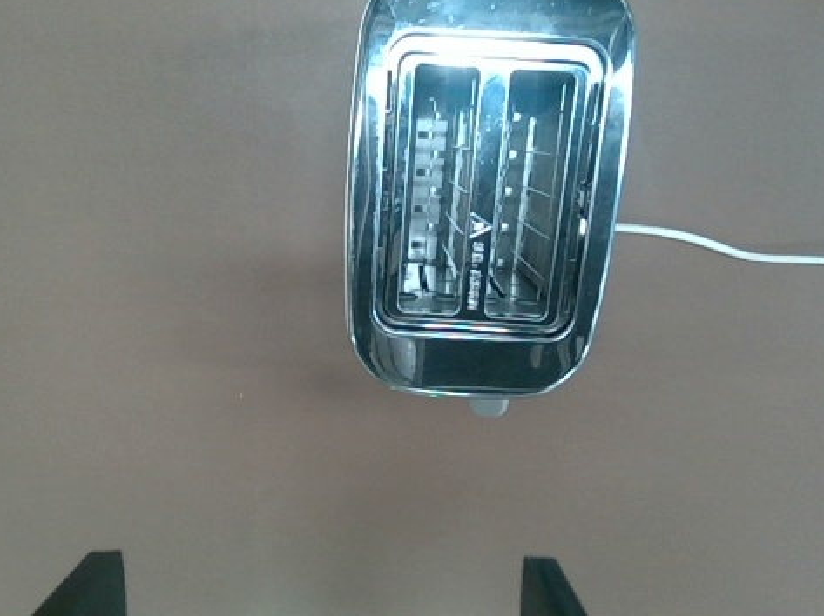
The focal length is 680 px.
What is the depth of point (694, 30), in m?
0.522
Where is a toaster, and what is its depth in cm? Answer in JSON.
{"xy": [488, 246], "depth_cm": 39.1}
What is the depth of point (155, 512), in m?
0.648
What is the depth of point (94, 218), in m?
0.573
